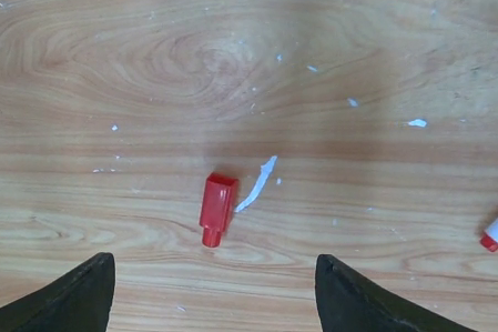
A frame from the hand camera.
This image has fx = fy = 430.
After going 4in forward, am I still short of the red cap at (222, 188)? nope
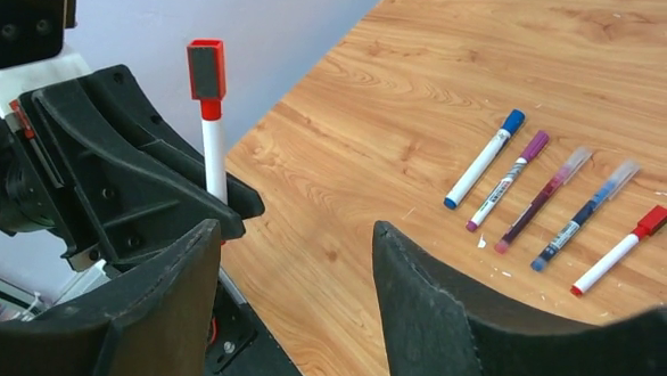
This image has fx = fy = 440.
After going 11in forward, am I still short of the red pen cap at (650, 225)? nope
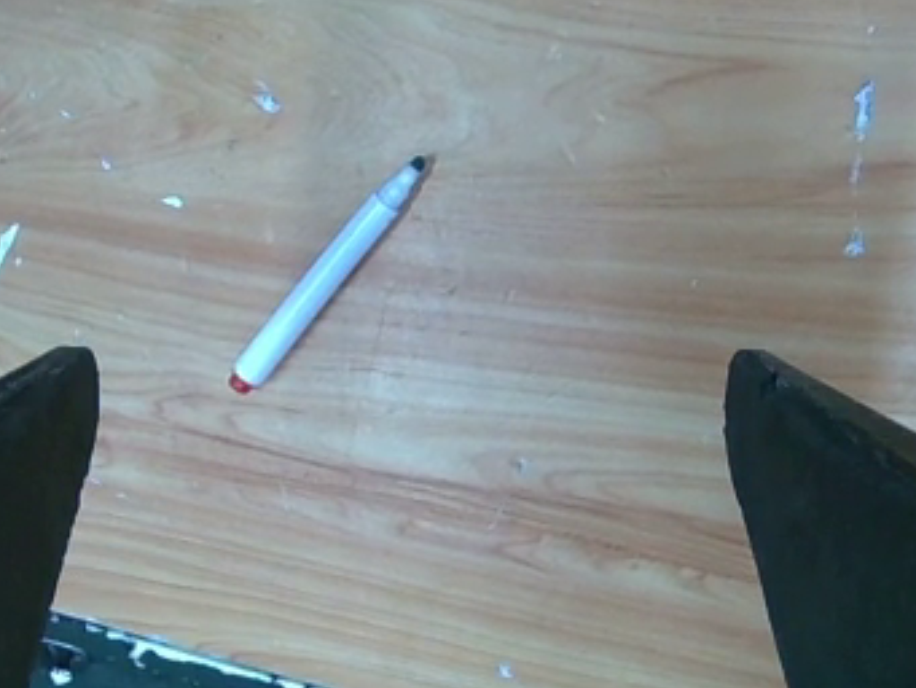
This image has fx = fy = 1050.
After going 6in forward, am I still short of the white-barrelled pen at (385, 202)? nope
